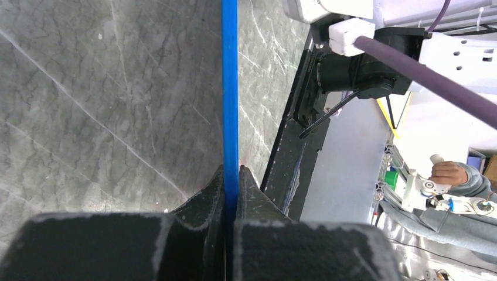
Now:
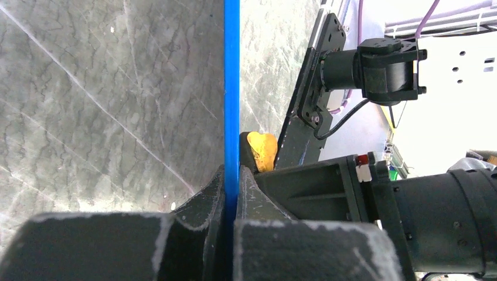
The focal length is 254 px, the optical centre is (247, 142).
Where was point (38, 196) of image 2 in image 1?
[25, 206]
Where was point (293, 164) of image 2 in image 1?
[290, 168]
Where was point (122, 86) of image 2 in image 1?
[111, 93]
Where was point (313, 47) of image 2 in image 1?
[310, 49]
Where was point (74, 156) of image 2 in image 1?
[62, 164]
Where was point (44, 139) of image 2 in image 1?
[30, 148]
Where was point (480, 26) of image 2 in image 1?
[480, 25]
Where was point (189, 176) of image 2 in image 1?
[181, 182]
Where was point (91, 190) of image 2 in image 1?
[81, 198]
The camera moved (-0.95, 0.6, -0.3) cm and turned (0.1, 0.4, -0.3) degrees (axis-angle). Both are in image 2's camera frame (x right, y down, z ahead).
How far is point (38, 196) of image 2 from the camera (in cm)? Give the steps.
Same point in image 1: (25, 206)
Lens distortion: small
Corrected for the turn = (25, 206) rotated by (-0.1, -0.4, 0.3) degrees = (21, 206)
Disparity in x = 21 - 38 = -17 px
Pixels from centre = 21 - 247 = -226 px
Depth = (focal length · move right - pixels from centre · move ahead) / disparity = (254 · (-0.95) - (-226) · (-0.3)) / (-17) = (-241.3 - 67.8) / (-17) = -309.1 / (-17) = 18.2 cm
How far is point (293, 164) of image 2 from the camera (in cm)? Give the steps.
Same point in image 1: (290, 168)
Lens distortion: small
Corrected for the turn = (290, 168) rotated by (-0.1, -0.4, 0.3) degrees = (288, 169)
Disparity in x = 288 - 293 = -5 px, too small to triangulate
Estimated depth ≈ 41.2 cm
